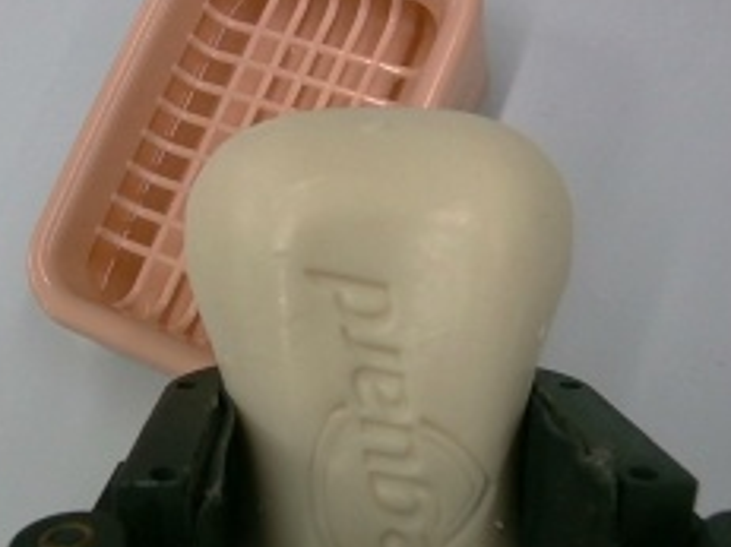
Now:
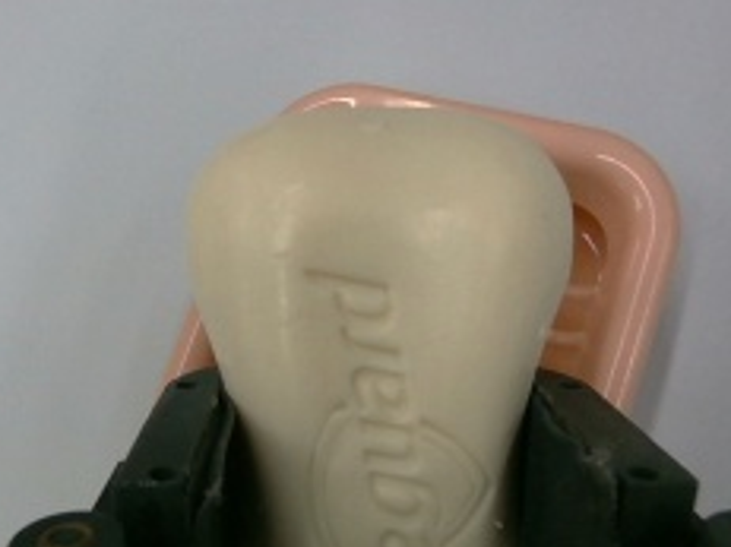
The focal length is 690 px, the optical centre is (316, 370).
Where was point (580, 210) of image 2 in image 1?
[425, 7]
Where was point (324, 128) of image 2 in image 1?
moved
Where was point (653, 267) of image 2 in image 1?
[460, 34]
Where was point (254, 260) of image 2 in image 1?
moved
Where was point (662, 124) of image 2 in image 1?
out of view
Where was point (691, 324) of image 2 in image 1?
[512, 116]
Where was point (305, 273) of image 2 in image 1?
moved
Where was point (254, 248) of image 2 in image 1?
moved
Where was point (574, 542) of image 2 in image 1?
on the gripper
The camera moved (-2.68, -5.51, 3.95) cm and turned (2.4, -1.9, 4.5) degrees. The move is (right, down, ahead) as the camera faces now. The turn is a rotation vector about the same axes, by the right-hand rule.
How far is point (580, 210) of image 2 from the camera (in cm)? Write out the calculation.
In image 1: (425, 7)
Lens distortion: small
Without the rotation = (425, 7) rotated by (-2.4, 1.9, -4.5) degrees = (419, 33)
Parallax in y = 33 - 210 = -177 px
Pixels from centre = 33 - 370 = -337 px
Depth = (focal length * move down - pixels from centre * move ahead) / parallax = (690 * (-5.51) - (-337) * 3.95) / (-177) = (-3801.9 - (-1331.15)) / (-177) = -2470.75 / (-177) = 14.0 cm
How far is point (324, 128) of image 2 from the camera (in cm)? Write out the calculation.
In image 1: it moved, so can't triangulate
Estimated depth ~ 8.3 cm
